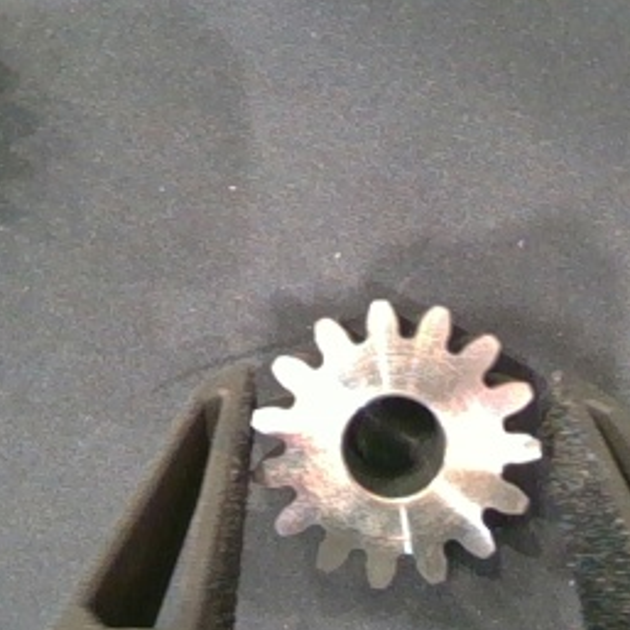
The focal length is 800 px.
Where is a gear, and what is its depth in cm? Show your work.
Pixel: (400, 447)
Edges: (380, 301), (412, 557)
Span in the image = sqrt((412 - 380)^2 + (557 - 301)^2) = 258 px
Real span ≈ 3.9 cm
Depth = focal length * real span / span in the image = 800 * 3.9 / 258 = 12.1 cm
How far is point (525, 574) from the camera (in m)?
0.141
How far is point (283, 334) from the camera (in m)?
0.137
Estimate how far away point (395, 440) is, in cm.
13.1
